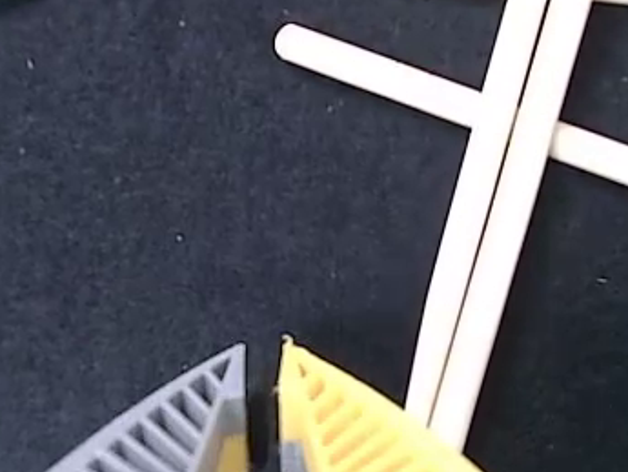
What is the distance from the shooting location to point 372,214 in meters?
0.14

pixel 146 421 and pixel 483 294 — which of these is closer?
pixel 146 421

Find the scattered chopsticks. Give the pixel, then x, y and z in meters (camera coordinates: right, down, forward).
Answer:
(519, 141), at (0.032, -0.015, 0.130)

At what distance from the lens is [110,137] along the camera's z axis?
5.61 inches

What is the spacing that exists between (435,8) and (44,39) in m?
0.07

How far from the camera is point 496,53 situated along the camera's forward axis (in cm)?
13.2

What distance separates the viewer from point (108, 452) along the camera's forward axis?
102 millimetres

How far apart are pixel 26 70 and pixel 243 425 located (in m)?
0.07

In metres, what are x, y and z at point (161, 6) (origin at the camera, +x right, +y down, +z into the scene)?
(-0.027, -0.040, 0.143)

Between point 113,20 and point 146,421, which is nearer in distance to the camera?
point 146,421

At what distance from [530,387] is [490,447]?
1.1 centimetres

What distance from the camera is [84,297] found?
141 millimetres

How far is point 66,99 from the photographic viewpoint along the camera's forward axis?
5.67 inches

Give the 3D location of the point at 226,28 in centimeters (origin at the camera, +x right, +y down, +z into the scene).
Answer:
(-1.5, -3.6, 14.2)

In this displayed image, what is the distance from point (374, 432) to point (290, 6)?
74 mm

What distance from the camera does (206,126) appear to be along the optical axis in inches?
5.54

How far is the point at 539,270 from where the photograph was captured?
0.13 metres
